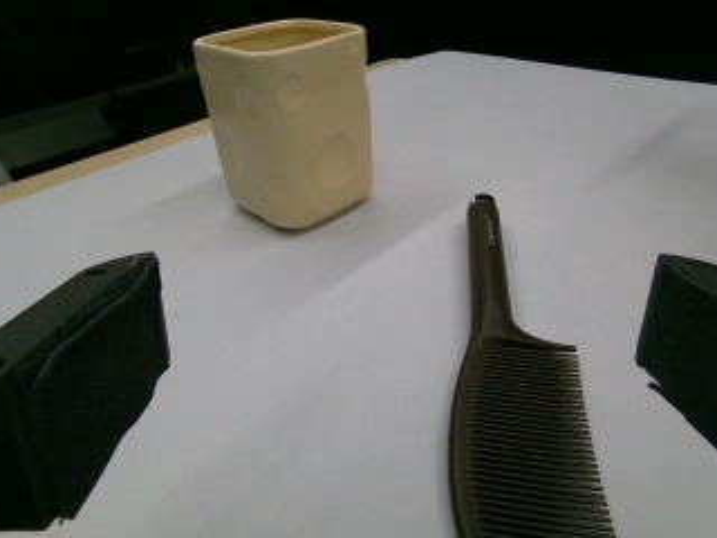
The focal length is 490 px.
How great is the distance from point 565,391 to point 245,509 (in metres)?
0.130

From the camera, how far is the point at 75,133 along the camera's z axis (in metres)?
1.559

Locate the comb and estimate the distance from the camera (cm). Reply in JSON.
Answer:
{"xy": [514, 413], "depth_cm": 18.4}

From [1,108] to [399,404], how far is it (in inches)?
72.97

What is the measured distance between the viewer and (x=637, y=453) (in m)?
0.173

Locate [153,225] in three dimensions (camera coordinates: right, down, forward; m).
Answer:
(-0.139, -0.030, 0.331)

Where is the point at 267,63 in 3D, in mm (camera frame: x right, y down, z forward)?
(-46, -104, 246)

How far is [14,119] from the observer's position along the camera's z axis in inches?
57.43

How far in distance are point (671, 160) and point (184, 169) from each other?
1.262 ft

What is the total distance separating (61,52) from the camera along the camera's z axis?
1.563 meters

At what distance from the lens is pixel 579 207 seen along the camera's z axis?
31.7 centimetres

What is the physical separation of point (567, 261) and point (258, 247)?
0.594 feet

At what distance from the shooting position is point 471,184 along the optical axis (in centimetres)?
35.1

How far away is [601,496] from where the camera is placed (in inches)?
6.36

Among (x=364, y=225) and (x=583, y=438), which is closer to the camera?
(x=583, y=438)

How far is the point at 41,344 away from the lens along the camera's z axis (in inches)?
2.58

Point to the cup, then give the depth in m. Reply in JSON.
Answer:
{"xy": [290, 117], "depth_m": 0.263}

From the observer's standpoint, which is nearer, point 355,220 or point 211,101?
point 211,101

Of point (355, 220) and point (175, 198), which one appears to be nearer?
point (355, 220)
